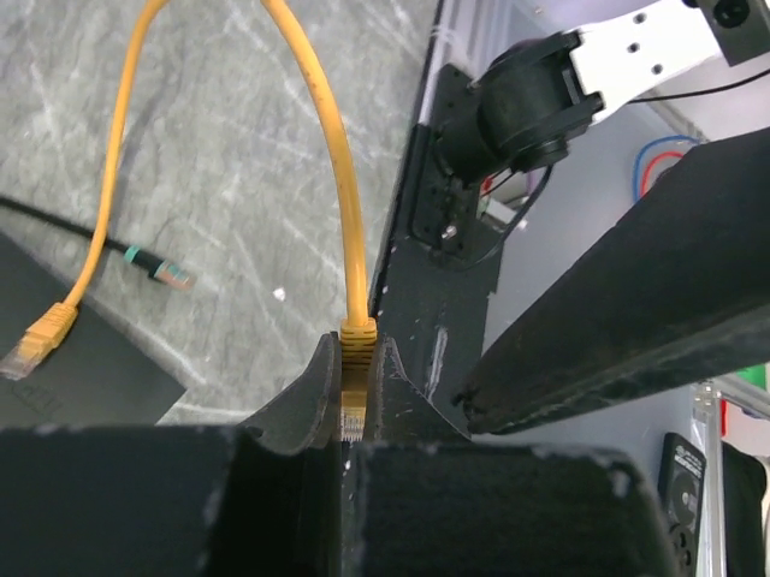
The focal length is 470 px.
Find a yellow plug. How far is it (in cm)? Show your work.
Location: (52, 327)
Edges: (27, 329), (49, 353)
Size in the image = sqrt((49 - 27)^2 + (353 - 329)^2) = 33 px
Real size: about 1.6 cm
Depth = focal length * real size / size in the image = 470 * 1.6 / 33 = 22.8 cm
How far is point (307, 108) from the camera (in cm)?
39.0
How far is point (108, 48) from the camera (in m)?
0.315
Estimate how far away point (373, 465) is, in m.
0.033
